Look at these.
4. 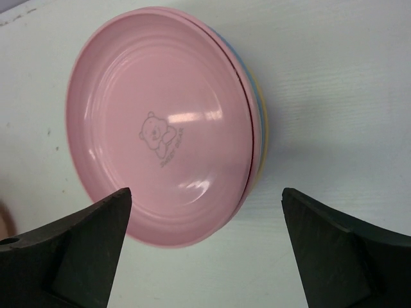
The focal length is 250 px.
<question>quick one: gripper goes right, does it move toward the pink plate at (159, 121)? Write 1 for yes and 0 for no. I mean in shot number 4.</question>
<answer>0</answer>
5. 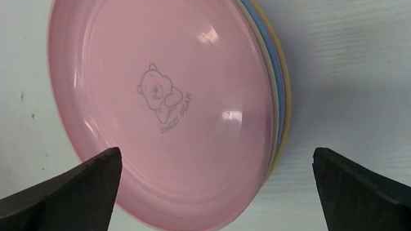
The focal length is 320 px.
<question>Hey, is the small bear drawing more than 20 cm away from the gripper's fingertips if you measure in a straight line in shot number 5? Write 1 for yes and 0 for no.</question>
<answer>0</answer>
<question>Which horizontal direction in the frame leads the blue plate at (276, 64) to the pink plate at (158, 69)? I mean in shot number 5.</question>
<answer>Left.</answer>
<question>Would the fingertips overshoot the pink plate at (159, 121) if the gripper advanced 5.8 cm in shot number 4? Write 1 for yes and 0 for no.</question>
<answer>0</answer>
